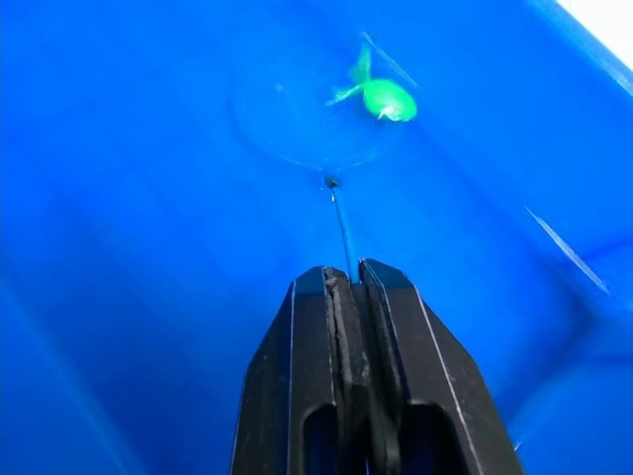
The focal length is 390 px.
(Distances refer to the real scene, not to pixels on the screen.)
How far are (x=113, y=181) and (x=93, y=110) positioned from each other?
0.110 feet

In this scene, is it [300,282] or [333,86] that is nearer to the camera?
[300,282]

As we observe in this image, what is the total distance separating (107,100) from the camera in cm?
15.7

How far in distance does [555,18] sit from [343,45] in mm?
85

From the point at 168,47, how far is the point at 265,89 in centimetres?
4.6

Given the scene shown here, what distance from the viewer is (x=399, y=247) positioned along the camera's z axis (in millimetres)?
153

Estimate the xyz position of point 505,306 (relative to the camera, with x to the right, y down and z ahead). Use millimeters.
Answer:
(75, 28, 152)

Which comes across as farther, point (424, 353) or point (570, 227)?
point (570, 227)

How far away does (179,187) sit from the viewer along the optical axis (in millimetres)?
149

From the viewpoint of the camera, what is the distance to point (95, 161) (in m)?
0.147

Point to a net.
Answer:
[340,224]

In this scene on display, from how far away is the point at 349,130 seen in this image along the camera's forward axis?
0.545ft

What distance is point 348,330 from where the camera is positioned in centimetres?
6.7

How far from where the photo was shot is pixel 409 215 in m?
0.159

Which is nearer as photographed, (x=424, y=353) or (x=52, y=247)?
(x=424, y=353)

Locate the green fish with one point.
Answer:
(386, 98)

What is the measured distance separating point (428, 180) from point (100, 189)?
13.1 cm

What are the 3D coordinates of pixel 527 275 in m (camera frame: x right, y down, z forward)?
(0.087, 0.017, 0.158)

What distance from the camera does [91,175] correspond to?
14.5 centimetres
